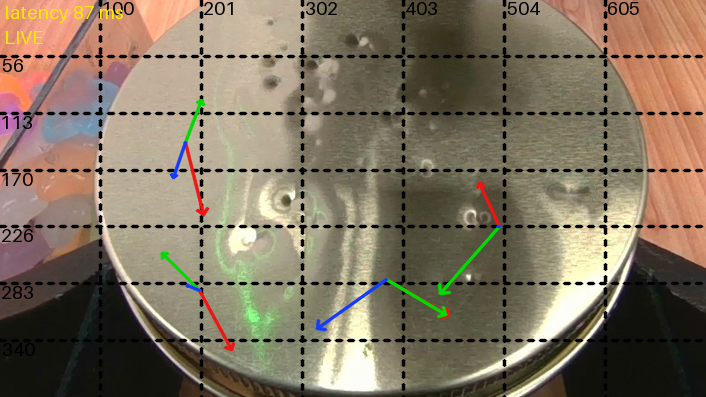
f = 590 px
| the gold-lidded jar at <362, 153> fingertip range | 7 centimetres. |
